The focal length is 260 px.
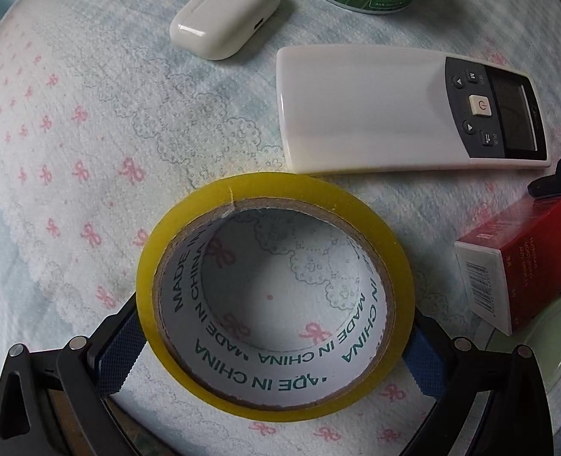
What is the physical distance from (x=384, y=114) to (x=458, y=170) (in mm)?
46

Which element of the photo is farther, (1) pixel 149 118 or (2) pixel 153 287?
(1) pixel 149 118

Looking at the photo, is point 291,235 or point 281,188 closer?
point 281,188

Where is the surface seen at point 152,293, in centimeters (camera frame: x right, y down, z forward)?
(-4.5, 2.4, 8.2)

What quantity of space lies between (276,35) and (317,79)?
3.8 cm

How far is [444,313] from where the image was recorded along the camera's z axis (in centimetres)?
10.3

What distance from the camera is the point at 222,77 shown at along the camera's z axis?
4.12 inches

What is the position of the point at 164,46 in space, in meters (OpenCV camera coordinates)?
(-0.062, -0.098, 0.105)

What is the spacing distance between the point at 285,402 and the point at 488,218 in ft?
0.407

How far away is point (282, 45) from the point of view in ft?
0.333

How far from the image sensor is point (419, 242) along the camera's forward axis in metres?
0.101

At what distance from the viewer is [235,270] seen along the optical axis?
11.1cm

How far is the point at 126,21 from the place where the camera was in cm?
10.5

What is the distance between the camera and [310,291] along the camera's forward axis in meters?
0.108

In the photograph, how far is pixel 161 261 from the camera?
0.263 feet

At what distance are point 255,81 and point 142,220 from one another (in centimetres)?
8.3

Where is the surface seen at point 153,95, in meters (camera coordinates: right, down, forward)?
(-0.064, -0.066, 0.107)

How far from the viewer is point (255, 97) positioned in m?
0.104

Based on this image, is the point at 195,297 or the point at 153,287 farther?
the point at 195,297

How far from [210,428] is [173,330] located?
0.271 feet

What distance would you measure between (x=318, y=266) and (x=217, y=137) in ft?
0.230
